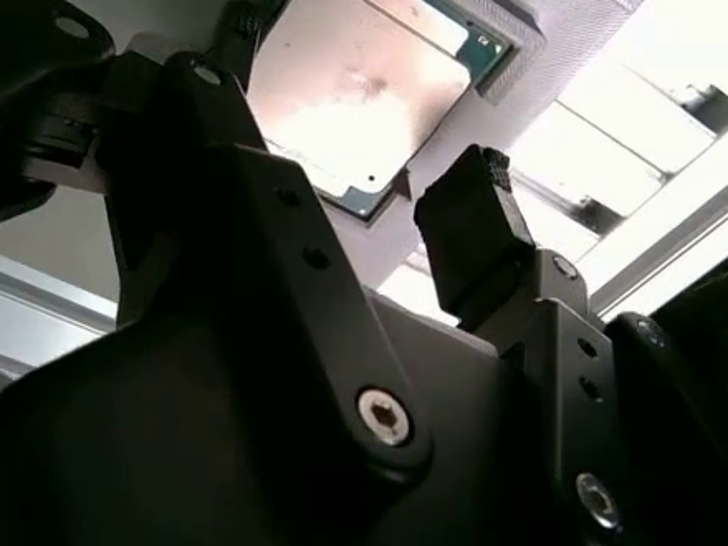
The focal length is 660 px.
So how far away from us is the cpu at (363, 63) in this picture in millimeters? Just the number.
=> 135
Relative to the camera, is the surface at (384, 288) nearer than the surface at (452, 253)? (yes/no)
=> No
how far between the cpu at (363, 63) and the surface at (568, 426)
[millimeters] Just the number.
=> 83
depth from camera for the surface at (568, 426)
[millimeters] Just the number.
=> 88
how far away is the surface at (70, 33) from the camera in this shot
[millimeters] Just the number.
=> 99
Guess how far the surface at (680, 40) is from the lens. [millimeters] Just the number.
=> 158
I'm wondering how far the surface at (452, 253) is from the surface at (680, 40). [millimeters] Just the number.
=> 76
